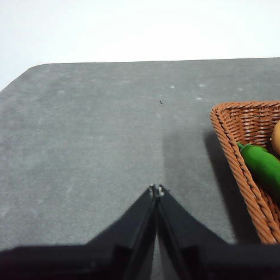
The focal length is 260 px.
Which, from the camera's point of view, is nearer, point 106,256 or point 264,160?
point 106,256

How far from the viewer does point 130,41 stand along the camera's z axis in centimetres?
73.0

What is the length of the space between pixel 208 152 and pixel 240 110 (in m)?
0.07

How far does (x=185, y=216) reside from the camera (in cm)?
9.6

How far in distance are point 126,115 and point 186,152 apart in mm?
149

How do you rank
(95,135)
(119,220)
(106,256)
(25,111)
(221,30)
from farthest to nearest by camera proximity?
(221,30) → (25,111) → (95,135) → (119,220) → (106,256)

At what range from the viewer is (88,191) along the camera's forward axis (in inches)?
12.29

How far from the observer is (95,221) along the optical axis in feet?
0.90

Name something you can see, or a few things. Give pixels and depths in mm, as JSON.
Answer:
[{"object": "wicker basket", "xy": [236, 152], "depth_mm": 253}]

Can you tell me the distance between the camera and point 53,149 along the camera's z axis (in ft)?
1.29

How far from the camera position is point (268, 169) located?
0.871 feet

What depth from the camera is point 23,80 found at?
0.65 meters

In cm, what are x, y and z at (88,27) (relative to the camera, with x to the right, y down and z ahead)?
(-13.6, -29.7, 71.3)

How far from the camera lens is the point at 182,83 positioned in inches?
23.45

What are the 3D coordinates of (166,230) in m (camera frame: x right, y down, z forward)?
(0.009, 0.032, 0.094)

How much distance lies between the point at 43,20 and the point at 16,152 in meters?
0.46

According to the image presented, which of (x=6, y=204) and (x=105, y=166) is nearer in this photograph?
(x=6, y=204)

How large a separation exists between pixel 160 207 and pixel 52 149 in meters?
0.32
